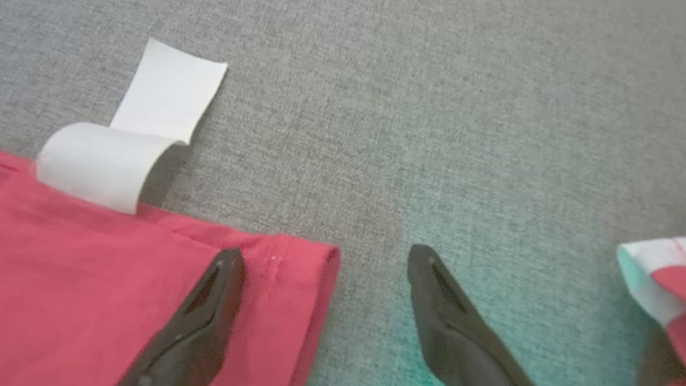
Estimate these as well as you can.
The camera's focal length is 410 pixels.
### How far off is pixel x=405, y=258 from whoever took this picture?
The camera is 11.2 cm from pixel x=405, y=258.

### How far off is the white tag seen at x=137, y=145 from whoever took this picture?
The camera is 10.5 cm from the white tag seen at x=137, y=145.

### How far off is pixel x=196, y=285 from whoever took this picture?
The camera is 8.9 cm from pixel x=196, y=285.

### How far off is pixel x=399, y=135 from whoever took this picture?
The camera is 13.0 cm from pixel x=399, y=135.

